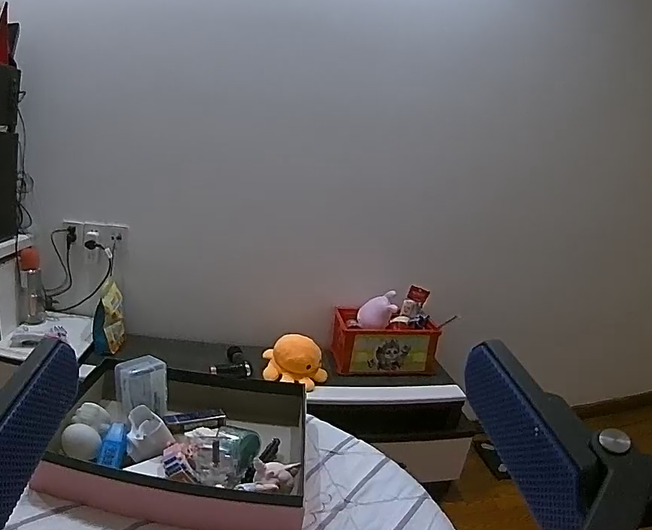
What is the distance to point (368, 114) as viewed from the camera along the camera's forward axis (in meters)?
1.523

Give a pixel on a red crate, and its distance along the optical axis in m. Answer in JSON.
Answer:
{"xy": [386, 344], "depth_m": 1.466}

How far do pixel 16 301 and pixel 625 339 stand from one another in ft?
8.480

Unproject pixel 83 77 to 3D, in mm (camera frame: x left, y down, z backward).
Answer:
(831, -639, -1345)

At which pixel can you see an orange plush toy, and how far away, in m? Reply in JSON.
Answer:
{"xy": [294, 355], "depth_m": 1.346}

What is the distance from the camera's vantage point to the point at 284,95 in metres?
1.468

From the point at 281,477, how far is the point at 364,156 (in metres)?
1.277

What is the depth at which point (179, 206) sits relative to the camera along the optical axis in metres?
1.493

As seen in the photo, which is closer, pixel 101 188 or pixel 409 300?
pixel 101 188

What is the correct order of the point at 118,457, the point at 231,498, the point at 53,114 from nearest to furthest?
the point at 231,498
the point at 118,457
the point at 53,114

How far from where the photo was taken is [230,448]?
451 millimetres

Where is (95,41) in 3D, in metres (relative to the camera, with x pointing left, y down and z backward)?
(0.789, -0.768, -1.324)

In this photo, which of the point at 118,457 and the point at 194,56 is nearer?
the point at 118,457

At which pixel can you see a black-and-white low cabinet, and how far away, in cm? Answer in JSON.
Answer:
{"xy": [397, 397], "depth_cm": 134.3}

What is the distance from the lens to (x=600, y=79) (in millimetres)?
1632

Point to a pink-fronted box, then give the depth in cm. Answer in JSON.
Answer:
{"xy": [168, 501], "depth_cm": 37.5}

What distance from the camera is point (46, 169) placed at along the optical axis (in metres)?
1.393

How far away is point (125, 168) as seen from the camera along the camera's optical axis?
56.62 inches

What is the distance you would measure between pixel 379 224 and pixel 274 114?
52.2 cm

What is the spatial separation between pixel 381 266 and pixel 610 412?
1517 mm

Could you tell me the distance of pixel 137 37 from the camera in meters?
1.347
